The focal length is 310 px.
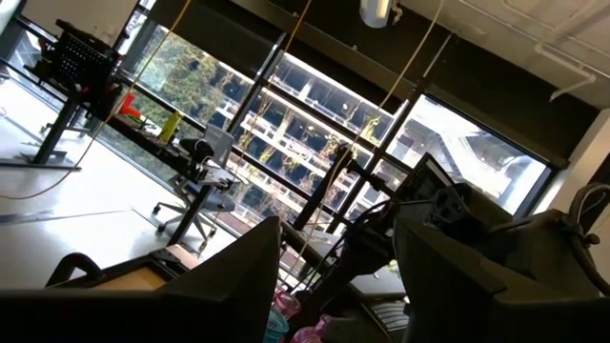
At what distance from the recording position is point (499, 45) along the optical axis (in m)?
2.808

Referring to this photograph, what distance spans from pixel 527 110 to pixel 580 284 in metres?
3.396

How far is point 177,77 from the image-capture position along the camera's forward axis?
11.392ft

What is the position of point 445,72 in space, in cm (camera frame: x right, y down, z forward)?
(136.7, -101.1, 304.3)

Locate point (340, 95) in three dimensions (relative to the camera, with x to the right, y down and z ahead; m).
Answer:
(0.349, -0.838, 3.273)

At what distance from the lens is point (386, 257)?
1.739ft

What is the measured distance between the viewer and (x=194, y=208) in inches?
90.33

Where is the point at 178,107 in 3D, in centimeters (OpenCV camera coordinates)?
(-146.6, -76.7, 348.9)

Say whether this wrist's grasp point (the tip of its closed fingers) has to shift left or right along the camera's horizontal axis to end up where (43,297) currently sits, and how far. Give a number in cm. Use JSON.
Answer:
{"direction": "left", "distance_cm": 4.0}

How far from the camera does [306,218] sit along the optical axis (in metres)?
1.297

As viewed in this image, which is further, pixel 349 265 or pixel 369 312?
pixel 369 312

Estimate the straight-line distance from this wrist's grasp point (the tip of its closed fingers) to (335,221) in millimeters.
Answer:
3183

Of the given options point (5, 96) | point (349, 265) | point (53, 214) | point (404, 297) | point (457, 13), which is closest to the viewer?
point (349, 265)

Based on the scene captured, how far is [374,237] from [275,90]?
3062 mm

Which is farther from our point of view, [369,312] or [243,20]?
[243,20]

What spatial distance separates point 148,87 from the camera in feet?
11.553

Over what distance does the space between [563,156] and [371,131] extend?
1.819 meters

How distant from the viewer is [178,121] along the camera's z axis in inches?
91.34

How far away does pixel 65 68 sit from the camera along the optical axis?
2005 millimetres

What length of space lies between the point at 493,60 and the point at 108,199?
12.479 feet

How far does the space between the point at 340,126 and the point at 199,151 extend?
61.27 inches

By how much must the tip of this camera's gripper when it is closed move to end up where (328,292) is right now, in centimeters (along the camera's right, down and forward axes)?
(3.1, 21.8, 50.7)

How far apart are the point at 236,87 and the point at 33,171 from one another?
6.380 feet

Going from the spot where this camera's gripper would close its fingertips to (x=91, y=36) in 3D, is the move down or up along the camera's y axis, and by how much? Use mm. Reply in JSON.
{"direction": "up", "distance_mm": 915}

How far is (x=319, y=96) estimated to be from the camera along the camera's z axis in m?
3.306

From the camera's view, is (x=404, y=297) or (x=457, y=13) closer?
(x=404, y=297)

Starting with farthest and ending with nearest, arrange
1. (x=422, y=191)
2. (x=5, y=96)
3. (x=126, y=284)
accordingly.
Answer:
(x=5, y=96) > (x=422, y=191) > (x=126, y=284)
